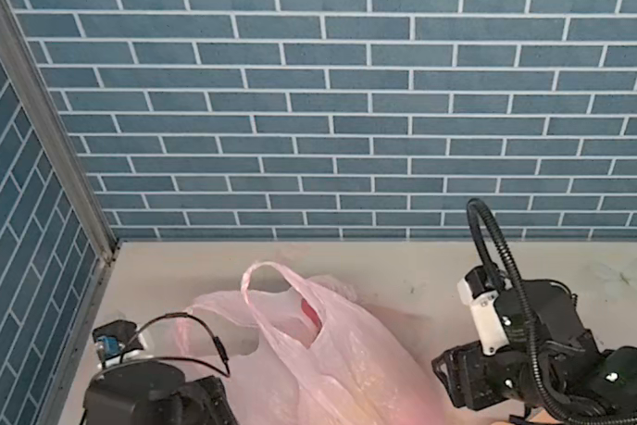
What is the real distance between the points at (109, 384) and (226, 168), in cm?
72.0
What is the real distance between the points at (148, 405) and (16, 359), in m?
0.631
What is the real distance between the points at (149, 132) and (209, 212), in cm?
18.7
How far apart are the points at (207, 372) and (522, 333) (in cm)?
60.4
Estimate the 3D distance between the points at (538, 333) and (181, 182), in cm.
79.1
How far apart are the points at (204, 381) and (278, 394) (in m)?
0.230
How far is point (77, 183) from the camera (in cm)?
113.6
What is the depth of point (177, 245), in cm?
124.9
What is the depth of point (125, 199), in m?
1.201
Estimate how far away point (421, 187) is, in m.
1.178
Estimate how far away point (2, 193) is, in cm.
95.6
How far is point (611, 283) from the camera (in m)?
1.186
